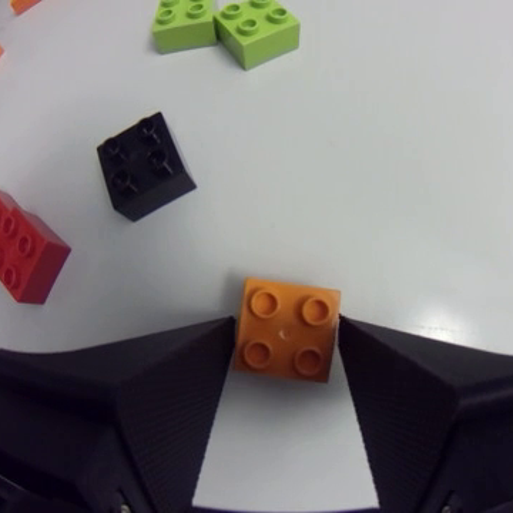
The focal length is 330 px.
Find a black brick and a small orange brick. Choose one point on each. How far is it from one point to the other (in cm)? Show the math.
Black brick: at (146, 166), depth ~ 11.0 cm
Small orange brick: at (291, 327), depth ~ 10.1 cm
Difference across the image ~ 7.7 cm
Depth difference = 11.0 - 10.1 = 0.9 cm
Straight-line distance = sqrt(difference across the image**2 + depth difference**2) = sqrt(7.7**2 + 0.9**2) = 7.8 cm
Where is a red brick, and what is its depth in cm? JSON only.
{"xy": [16, 244], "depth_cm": 10.2}
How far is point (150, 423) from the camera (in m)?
0.06
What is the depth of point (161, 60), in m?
0.14
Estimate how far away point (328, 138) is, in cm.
13.6
